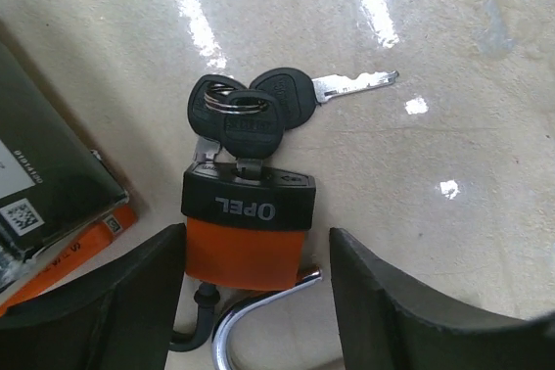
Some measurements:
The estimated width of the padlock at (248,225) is 1.6 in.
